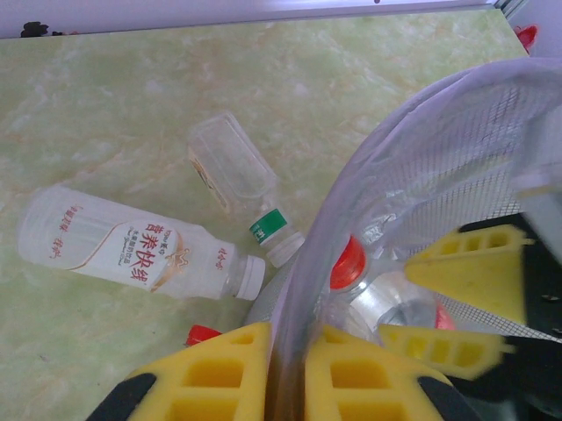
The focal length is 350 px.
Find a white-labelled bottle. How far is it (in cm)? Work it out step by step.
Location: (71, 230)
Edges: (21, 218), (262, 276)
Span in the image = sqrt((262 - 21)^2 + (276 - 218)^2) = 248 px
Real span: about 19.9 cm
Depth = focal length * real span / span in the image = 350 * 19.9 / 248 = 28.1 cm
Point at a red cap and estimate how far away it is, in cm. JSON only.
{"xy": [348, 269], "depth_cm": 19.7}
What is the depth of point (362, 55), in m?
0.506
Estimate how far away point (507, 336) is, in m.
0.124
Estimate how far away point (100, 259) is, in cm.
27.3
